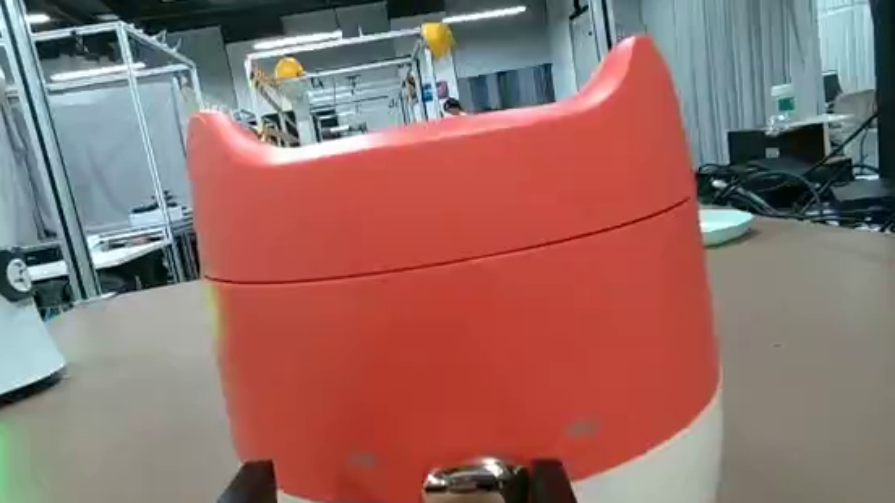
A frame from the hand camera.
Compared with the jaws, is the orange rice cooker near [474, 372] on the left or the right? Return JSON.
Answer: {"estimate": "right"}
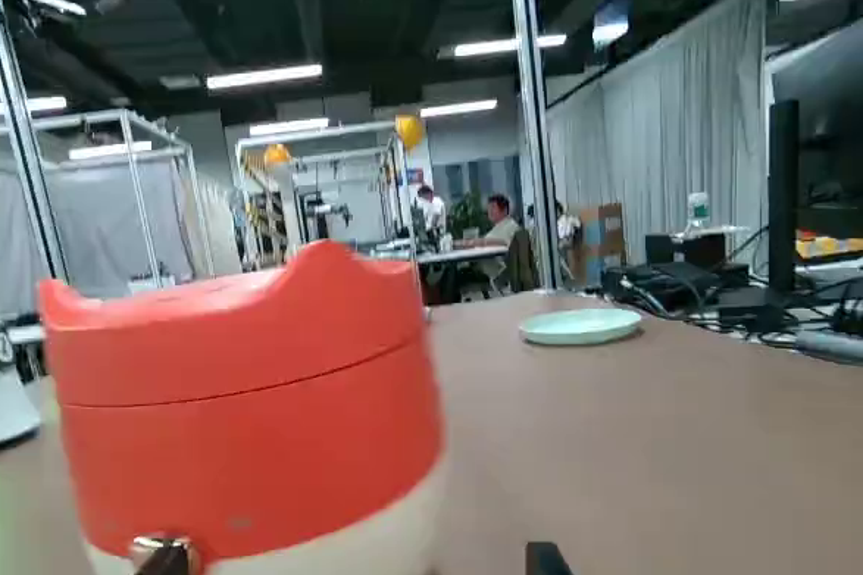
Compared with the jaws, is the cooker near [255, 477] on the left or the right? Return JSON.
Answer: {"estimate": "left"}
